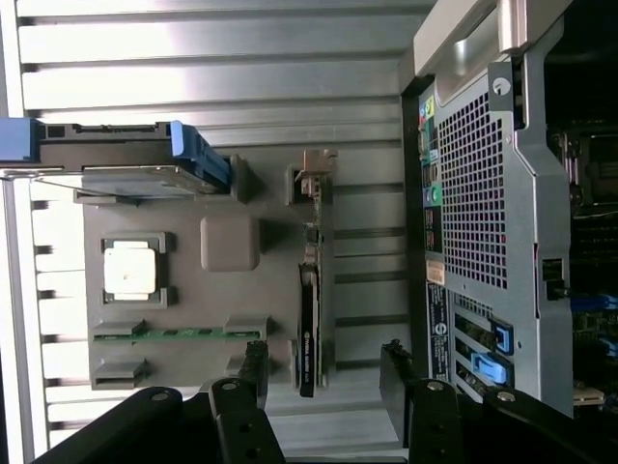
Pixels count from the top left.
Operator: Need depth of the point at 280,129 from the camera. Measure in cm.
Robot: 33.9 centimeters
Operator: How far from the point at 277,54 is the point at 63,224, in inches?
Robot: 9.6 inches
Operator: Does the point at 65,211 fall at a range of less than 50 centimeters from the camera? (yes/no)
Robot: yes
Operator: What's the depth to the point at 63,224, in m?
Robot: 0.337 meters
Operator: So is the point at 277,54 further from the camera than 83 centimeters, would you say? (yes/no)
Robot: no
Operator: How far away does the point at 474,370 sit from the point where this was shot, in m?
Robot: 0.226 meters
